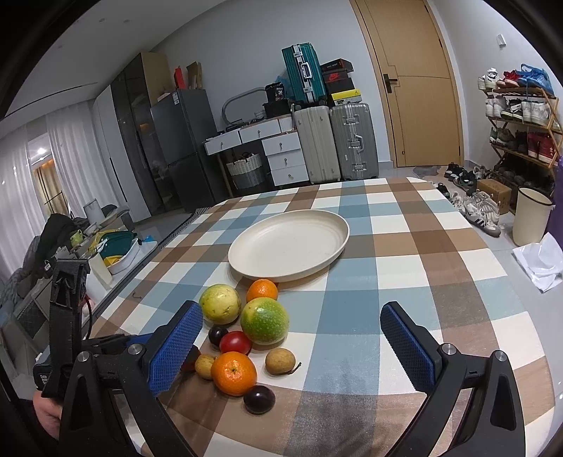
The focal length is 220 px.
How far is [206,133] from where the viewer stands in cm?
206.6

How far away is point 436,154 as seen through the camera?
6.102ft

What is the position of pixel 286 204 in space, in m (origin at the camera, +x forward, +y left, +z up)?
(0.553, 0.014, 0.102)

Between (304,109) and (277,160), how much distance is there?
550mm

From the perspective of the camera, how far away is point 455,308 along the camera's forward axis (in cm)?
17.7

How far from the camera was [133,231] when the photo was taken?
5.148ft

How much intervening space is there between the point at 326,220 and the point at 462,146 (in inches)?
98.59

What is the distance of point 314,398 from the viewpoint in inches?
5.84

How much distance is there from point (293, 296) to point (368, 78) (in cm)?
234.2

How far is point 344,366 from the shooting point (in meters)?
0.169

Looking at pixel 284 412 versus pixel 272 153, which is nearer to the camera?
pixel 284 412

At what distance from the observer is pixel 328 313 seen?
0.748 feet

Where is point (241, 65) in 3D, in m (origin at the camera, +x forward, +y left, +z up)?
(1.748, 0.564, 1.992)

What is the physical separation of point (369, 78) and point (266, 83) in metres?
1.083

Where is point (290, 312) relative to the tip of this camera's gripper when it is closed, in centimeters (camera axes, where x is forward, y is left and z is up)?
(11.4, 0.2, -4.4)

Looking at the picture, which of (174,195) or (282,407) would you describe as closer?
(282,407)

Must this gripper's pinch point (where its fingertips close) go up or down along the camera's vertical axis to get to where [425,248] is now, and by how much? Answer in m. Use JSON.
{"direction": "up", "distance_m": 0.030}

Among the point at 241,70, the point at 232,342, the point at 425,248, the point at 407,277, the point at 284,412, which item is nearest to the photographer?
the point at 284,412

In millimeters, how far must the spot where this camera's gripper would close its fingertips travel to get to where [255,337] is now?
80

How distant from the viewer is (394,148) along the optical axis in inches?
77.88

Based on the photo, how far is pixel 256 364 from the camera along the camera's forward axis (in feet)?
0.625

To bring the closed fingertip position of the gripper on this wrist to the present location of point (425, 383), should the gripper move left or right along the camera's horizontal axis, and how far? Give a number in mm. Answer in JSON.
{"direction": "right", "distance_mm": 49}

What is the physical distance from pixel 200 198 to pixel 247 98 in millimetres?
1250

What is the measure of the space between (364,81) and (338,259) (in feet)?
7.381

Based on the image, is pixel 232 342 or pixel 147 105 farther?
pixel 147 105

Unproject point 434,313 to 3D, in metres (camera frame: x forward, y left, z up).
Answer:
(0.184, -0.151, -0.074)

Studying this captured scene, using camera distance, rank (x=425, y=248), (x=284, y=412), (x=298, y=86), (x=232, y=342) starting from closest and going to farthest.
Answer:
(x=284, y=412)
(x=232, y=342)
(x=425, y=248)
(x=298, y=86)
